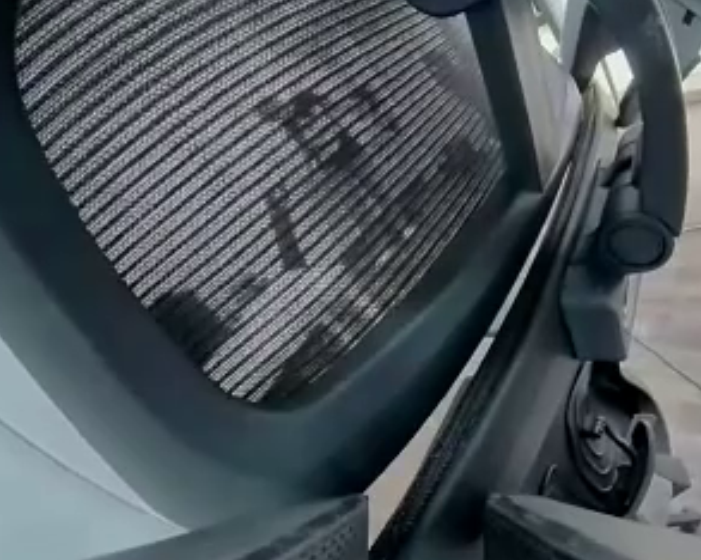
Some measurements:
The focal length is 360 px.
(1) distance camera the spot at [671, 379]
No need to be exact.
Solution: 84 cm
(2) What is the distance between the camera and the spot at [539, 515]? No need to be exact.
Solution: 8 cm
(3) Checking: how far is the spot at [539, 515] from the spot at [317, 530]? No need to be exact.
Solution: 6 cm
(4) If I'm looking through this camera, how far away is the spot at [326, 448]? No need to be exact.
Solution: 11 cm
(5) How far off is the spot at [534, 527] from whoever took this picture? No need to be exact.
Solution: 7 cm
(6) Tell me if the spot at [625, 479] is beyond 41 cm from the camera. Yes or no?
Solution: no
